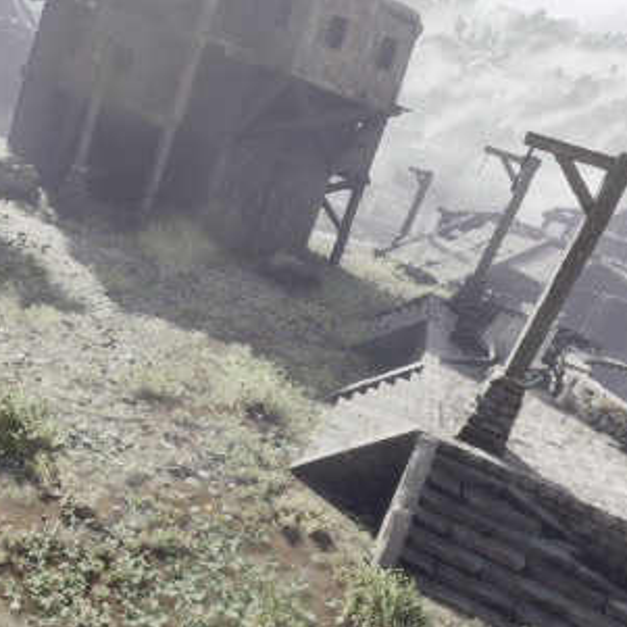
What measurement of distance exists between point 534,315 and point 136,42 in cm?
1773

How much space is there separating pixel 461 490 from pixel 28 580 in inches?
258

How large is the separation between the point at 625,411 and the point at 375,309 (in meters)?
11.3

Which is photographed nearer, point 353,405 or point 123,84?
point 353,405

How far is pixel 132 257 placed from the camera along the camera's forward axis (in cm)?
1956

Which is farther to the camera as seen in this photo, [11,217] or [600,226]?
[11,217]

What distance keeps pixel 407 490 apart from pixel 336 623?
2.57 meters

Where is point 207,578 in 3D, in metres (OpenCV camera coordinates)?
(-1.33, 3.26, 8.04)

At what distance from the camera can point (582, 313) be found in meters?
33.2

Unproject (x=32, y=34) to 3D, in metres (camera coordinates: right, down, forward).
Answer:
(-16.93, -16.86, 38.16)

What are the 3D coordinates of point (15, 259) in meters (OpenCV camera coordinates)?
(-7.15, -1.32, 15.04)

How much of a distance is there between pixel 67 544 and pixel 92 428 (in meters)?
2.82

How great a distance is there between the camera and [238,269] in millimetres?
23011

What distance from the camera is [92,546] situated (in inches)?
302

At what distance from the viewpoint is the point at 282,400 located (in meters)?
12.9

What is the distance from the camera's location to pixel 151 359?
13246 millimetres

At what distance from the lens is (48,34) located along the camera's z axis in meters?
24.3

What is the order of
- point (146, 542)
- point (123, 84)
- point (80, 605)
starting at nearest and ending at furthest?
point (80, 605), point (146, 542), point (123, 84)

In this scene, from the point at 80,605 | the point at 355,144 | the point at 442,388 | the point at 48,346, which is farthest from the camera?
the point at 355,144

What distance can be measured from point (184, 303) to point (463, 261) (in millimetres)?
19462

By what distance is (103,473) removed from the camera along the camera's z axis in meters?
9.10

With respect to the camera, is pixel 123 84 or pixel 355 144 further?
pixel 355 144

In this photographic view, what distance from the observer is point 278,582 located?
8548mm
